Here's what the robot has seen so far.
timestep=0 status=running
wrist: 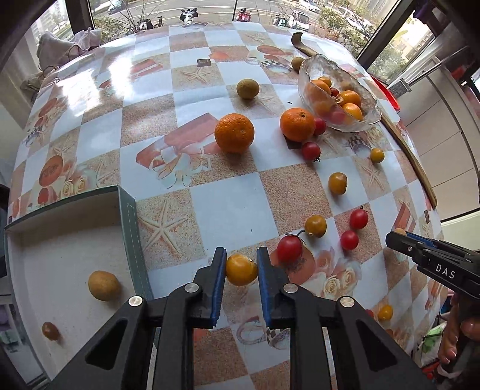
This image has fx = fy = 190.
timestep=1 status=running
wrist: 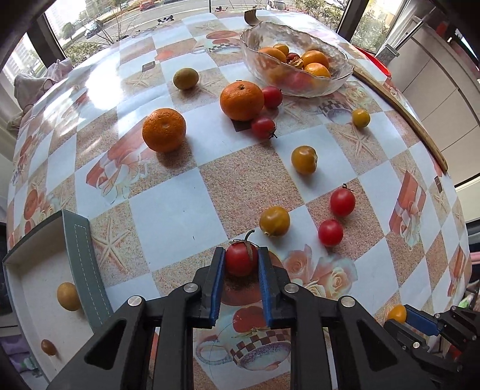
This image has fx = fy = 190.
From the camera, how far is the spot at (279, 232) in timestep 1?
12.0 centimetres
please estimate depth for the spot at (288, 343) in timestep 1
11.3 centimetres
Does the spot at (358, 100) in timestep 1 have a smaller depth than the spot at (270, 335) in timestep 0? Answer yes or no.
no
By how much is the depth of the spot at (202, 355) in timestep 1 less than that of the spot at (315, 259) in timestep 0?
5.5 centimetres
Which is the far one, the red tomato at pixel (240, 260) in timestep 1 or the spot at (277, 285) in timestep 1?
the red tomato at pixel (240, 260) in timestep 1
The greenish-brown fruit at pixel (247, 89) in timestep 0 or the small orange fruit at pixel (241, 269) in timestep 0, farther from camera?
the greenish-brown fruit
